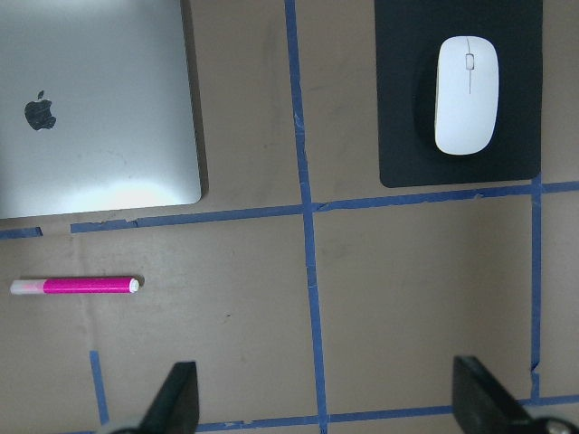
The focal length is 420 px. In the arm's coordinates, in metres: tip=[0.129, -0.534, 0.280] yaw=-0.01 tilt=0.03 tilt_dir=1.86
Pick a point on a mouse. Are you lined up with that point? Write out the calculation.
Mouse: at (467, 72)
Where the gripper would land: (306, 250)
Gap right in the picture ≈ 0.153 m
Gap up in the picture ≈ 0.172 m
Picture right, in the arm's axes = (cos(yaw), sin(yaw)) = (cos(-0.01), sin(-0.01)) = (1.000, -0.010)
Picture up, in the arm's axes = (-sin(yaw), cos(yaw)) = (0.010, 1.000)
Move = gap right · picture right + gap up · picture up = 0.153 · (1.000, -0.010) + 0.172 · (0.010, 1.000) = (0.155, 0.170) m
Target = tip + move = (0.129, -0.534) + (0.155, 0.170) = (0.284, -0.364) m
Distance to move = √(0.155² + 0.170²) = 0.230 m
Lined up (within 0.02 m)? 0.230 ≥ 0.02, so no
